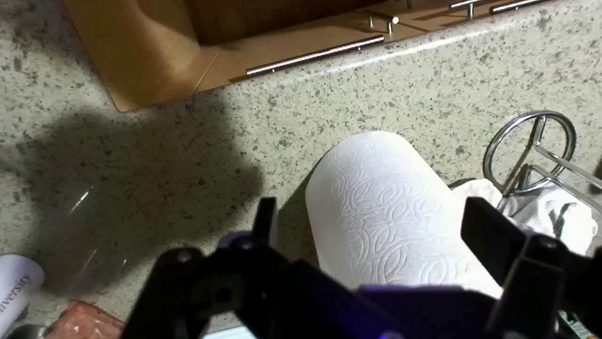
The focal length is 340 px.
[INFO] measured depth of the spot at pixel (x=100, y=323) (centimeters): 56.1
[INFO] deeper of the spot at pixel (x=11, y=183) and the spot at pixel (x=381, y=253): spot at pixel (x=11, y=183)
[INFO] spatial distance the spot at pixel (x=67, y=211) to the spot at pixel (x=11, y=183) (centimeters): 7.3
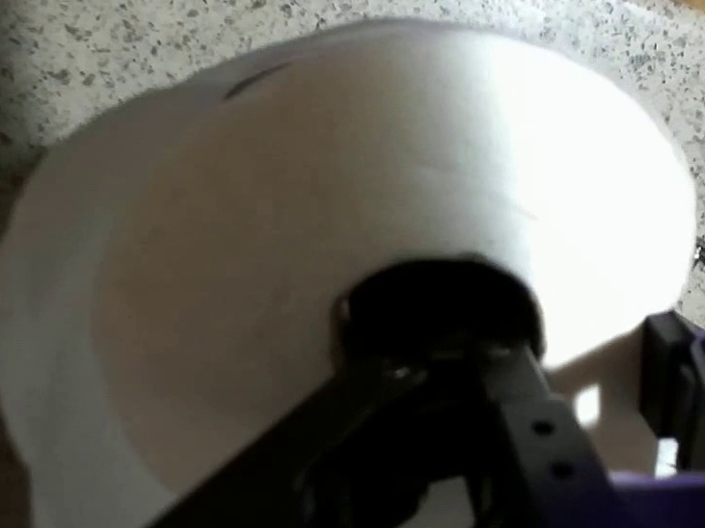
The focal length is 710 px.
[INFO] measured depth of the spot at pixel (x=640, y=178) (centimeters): 12.8
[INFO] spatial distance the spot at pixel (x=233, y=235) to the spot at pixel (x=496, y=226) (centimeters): 4.9
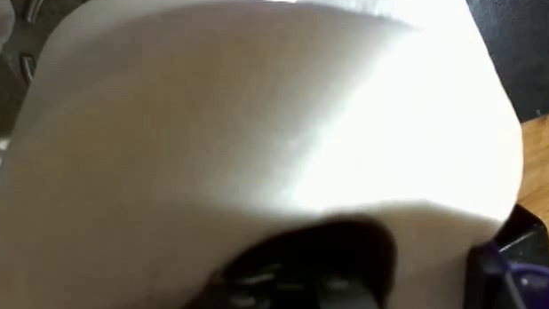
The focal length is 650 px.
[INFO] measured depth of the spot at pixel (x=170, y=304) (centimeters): 13.6
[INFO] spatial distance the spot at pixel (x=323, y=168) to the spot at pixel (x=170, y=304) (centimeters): 4.4
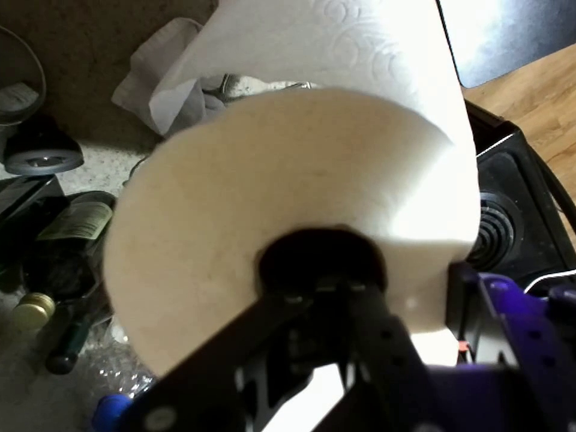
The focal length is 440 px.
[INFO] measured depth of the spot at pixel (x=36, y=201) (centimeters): 64.5
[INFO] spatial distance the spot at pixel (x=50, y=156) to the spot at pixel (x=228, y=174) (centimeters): 58.2
